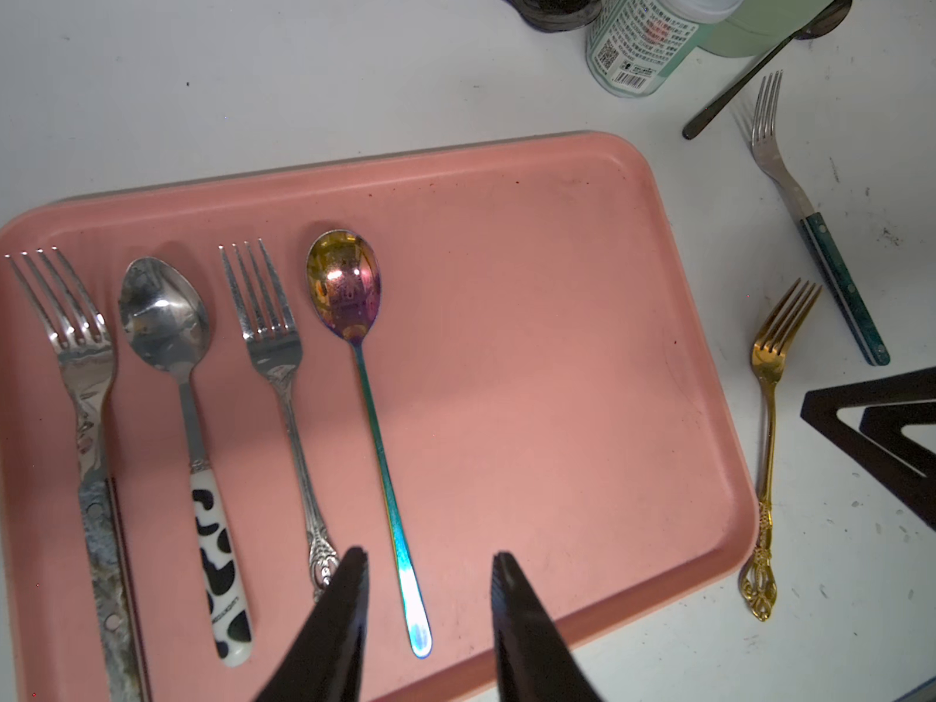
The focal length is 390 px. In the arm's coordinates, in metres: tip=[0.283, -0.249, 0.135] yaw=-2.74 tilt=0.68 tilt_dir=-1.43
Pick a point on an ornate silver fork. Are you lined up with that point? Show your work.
Ornate silver fork: pixel (268, 328)
Where the gripper would land, going straight down: (388, 487)
Error right in the image ≈ -0.065 m
Error up in the image ≈ 0.079 m
Image right, in the arm's axes = (cos(yaw), sin(yaw)) = (cos(-2.74), sin(-2.74)) = (-0.920, -0.391)
Image up, in the arm's axes = (-sin(yaw), cos(yaw)) = (0.391, -0.920)
Move = error right × image right + error up × image up = -0.065 × (-0.920, -0.391) + 0.079 × (0.391, -0.920) = (0.091, -0.047) m
Target = tip + move = (0.283, -0.249) + (0.091, -0.047) = (0.374, -0.296) m
Length of the move = √(0.091² + (-0.047)²) = 0.102 m
Lined up (within 0.02 m)? 0.102 ≥ 0.02, so no
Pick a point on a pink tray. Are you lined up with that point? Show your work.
Pink tray: pixel (547, 364)
Where the gripper would land, going straight down: (388, 487)
Error right in the image ≈ 0.097 m
Error up in the image ≈ 0.065 m
Image right, in the arm's axes = (cos(yaw), sin(yaw)) = (cos(-2.74), sin(-2.74)) = (-0.920, -0.391)
Image up, in the arm's axes = (-sin(yaw), cos(yaw)) = (0.391, -0.920)
Move = error right × image right + error up × image up = 0.097 × (-0.920, -0.391) + 0.065 × (0.391, -0.920) = (-0.064, -0.098) m
Target = tip + move = (0.283, -0.249) + (-0.064, -0.098) = (0.219, -0.347) m
Length of the move = √((-0.064)² + (-0.098)²) = 0.117 m
Lined up (within 0.02 m)? 0.117 ≥ 0.02, so no
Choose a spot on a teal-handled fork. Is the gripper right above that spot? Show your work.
Teal-handled fork: pixel (833, 268)
Where the gripper would land, going straight down: (388, 487)
Error right in the image ≈ 0.327 m
Error up in the image ≈ 0.136 m
Image right, in the arm's axes = (cos(yaw), sin(yaw)) = (cos(-2.74), sin(-2.74)) = (-0.920, -0.391)
Image up, in the arm's axes = (-sin(yaw), cos(yaw)) = (0.391, -0.920)
Move = error right × image right + error up × image up = 0.327 × (-0.920, -0.391) + 0.136 × (0.391, -0.920) = (-0.248, -0.253) m
Target = tip + move = (0.283, -0.249) + (-0.248, -0.253) = (0.035, -0.502) m
Length of the move = √((-0.248)² + (-0.253)²) = 0.354 m
Lined up (within 0.02 m)? 0.354 ≥ 0.02, so no
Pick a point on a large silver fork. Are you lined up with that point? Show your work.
Large silver fork: pixel (74, 340)
Where the gripper would land, going straight down: (388, 487)
Error right in the image ≈ -0.155 m
Error up in the image ≈ 0.070 m
Image right, in the arm's axes = (cos(yaw), sin(yaw)) = (cos(-2.74), sin(-2.74)) = (-0.920, -0.391)
Image up, in the arm's axes = (-sin(yaw), cos(yaw)) = (0.391, -0.920)
Move = error right × image right + error up × image up = -0.155 × (-0.920, -0.391) + 0.070 × (0.391, -0.920) = (0.170, -0.004) m
Target = tip + move = (0.283, -0.249) + (0.170, -0.004) = (0.453, -0.253) m
Length of the move = √(0.170² + (-0.004)²) = 0.170 m
Lined up (within 0.02 m)? 0.170 ≥ 0.02, so no
